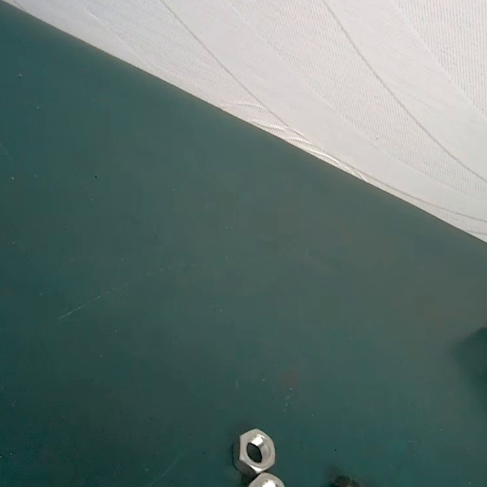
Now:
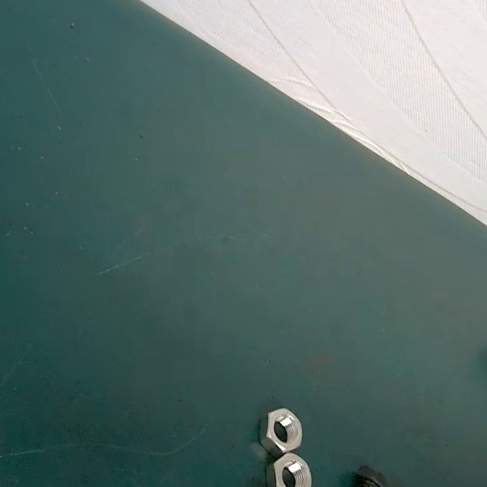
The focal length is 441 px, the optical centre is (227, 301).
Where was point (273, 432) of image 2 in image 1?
[246, 454]
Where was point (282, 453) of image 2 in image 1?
[256, 474]
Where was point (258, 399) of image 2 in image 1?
[230, 422]
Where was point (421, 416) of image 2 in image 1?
[395, 418]
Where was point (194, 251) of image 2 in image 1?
[156, 283]
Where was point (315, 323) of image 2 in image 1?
[282, 339]
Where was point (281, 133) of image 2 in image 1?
[236, 157]
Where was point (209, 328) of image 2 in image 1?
[176, 358]
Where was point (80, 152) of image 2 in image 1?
[35, 199]
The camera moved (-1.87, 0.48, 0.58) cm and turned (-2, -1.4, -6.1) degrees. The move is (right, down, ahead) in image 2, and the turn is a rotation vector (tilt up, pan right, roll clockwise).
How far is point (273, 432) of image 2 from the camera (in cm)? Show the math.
Same point in image 1: (246, 454)
Lens distortion: small, but non-square pixels can throw off triangulation
Depth ≈ 26.6 cm
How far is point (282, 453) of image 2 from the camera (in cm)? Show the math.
Same point in image 1: (256, 474)
Lens distortion: small, but non-square pixels can throw off triangulation
Depth ≈ 26.3 cm
